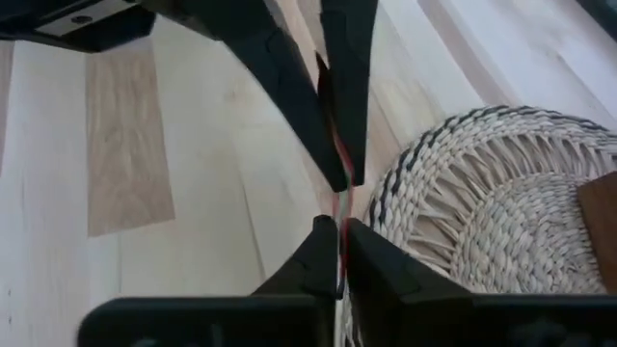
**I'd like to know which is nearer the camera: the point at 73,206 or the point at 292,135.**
point at 73,206

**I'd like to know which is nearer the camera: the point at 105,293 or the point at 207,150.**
point at 105,293

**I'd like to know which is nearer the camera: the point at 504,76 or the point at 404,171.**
point at 404,171

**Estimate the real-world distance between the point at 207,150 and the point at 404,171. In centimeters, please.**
13.6

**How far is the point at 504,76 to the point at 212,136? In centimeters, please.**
27.3

